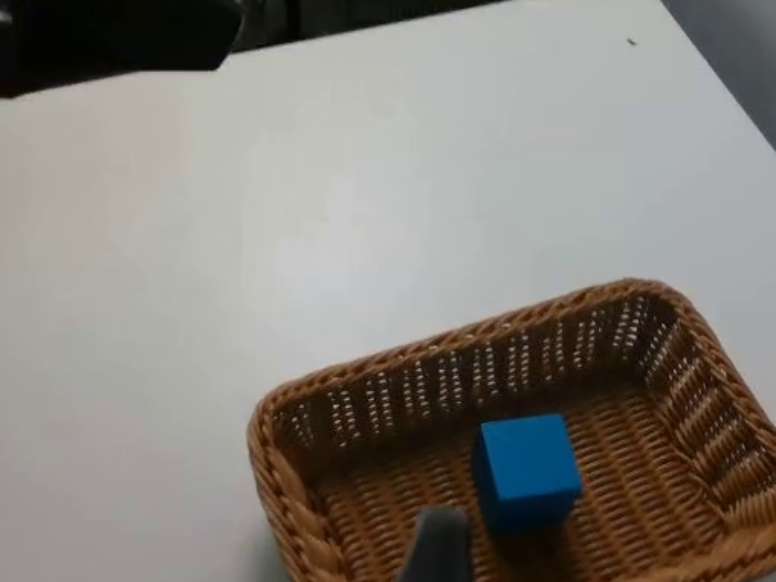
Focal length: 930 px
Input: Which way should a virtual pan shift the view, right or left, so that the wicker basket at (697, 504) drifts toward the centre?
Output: right
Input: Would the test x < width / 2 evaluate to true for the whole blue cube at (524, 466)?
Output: no
